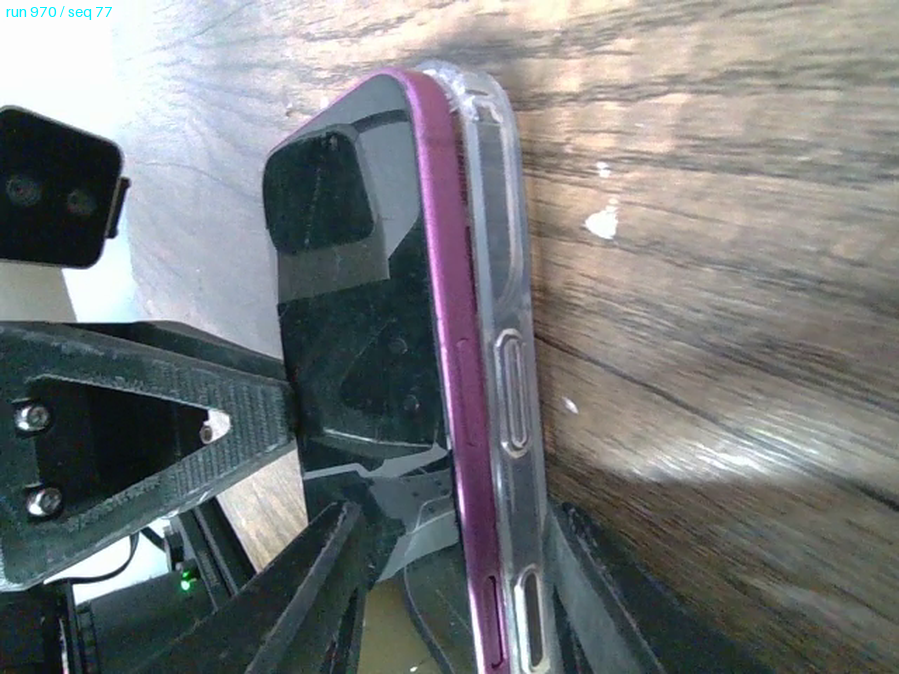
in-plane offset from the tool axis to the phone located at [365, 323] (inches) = left 1 / up 1
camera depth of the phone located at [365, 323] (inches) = 4
